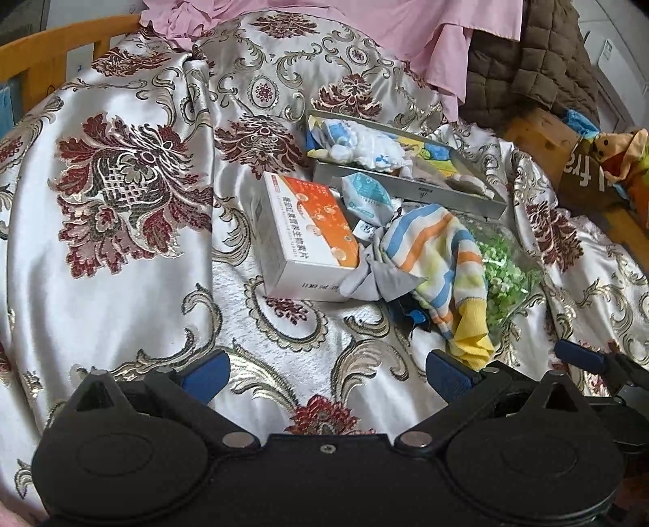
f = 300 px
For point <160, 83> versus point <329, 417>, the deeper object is point <160, 83>.
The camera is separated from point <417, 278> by 26.4 centimeters.
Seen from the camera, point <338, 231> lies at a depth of 27.1 centimeters.
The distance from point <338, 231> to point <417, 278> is 8.3 centimeters.
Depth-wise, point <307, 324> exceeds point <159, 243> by 3.9 centimeters.
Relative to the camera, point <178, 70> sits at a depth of 31.0 centimeters.
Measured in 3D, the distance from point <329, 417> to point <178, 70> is 45.3 centimeters.
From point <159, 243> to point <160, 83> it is 25.2 centimeters.
